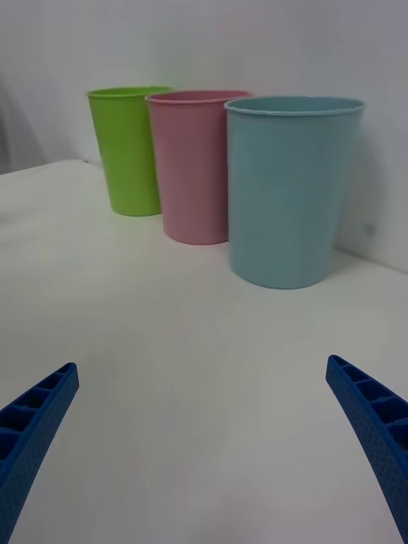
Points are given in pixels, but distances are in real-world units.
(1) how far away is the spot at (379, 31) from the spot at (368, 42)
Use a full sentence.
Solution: The spot at (379, 31) lies at a distance from the spot at (368, 42) of about 0.5 in.
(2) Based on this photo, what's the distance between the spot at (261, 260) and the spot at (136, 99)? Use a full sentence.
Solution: The spot at (261, 260) and the spot at (136, 99) sit about 13.7 in from each other.
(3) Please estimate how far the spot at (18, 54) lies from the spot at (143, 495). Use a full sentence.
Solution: Measured in 3D, the distance from the spot at (18, 54) to the spot at (143, 495) is 51.4 in.
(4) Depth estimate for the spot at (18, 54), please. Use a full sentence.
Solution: The depth at the spot at (18, 54) is 41.6 in.
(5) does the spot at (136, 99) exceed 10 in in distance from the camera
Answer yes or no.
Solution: yes
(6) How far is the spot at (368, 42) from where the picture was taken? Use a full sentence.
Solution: The spot at (368, 42) sits 15.7 in from the camera.
